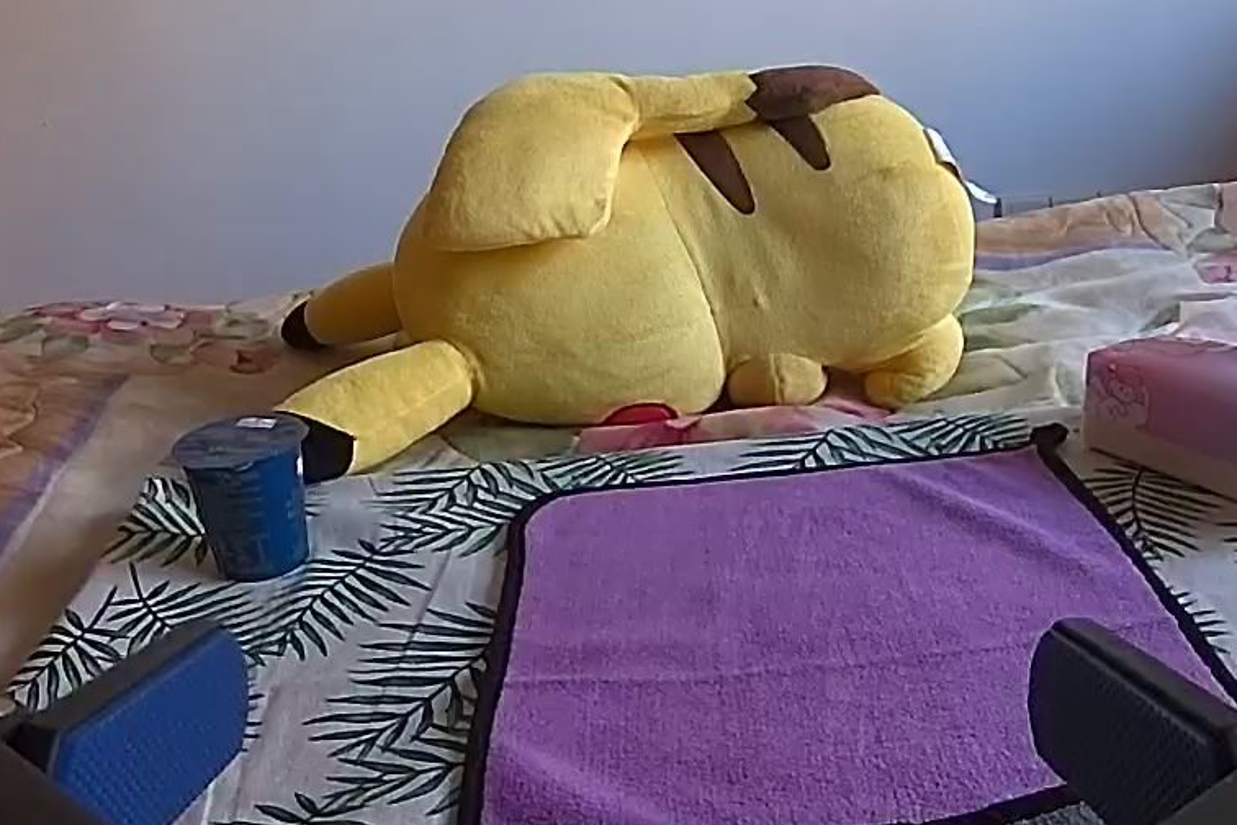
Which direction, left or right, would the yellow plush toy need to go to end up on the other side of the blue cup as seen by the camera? Left
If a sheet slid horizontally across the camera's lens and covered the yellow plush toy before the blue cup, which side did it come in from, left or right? Right
